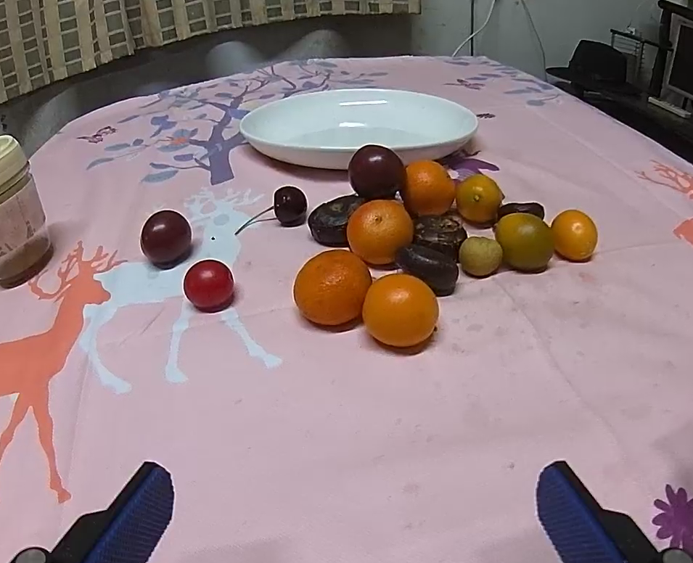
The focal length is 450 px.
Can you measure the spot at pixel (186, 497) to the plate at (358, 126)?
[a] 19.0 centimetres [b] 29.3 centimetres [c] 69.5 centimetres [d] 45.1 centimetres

d

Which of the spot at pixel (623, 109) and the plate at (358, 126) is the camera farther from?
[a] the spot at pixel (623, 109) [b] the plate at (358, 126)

a

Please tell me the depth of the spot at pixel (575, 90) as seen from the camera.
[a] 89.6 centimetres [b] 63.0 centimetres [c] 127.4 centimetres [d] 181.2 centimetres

c

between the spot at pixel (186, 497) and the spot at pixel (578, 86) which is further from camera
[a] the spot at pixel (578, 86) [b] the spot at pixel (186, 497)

a

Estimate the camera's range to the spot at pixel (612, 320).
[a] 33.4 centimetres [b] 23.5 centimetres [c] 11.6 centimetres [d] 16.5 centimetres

b

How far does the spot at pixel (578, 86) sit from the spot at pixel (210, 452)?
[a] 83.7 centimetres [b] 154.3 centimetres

b

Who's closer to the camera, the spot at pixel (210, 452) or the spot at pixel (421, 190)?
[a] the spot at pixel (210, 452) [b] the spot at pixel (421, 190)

a

